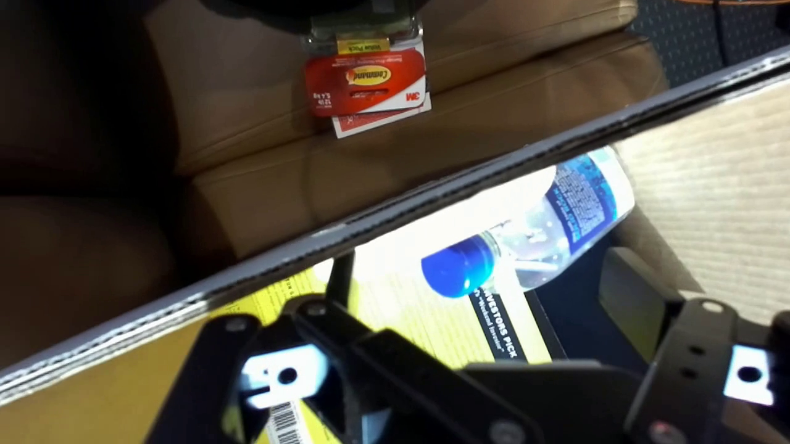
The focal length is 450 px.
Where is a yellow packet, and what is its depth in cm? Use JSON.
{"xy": [401, 314], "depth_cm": 30.7}
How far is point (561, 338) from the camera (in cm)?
33.4
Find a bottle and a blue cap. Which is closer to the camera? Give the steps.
Bottle: at (543, 240), depth ≈ 22.3 cm
Blue cap: at (460, 266), depth ≈ 19.9 cm
Comparison: 19.9 < 22.3
Closer: blue cap
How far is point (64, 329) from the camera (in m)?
0.21
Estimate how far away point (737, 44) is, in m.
1.00
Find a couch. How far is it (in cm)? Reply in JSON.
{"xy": [469, 142], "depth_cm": 41.4}
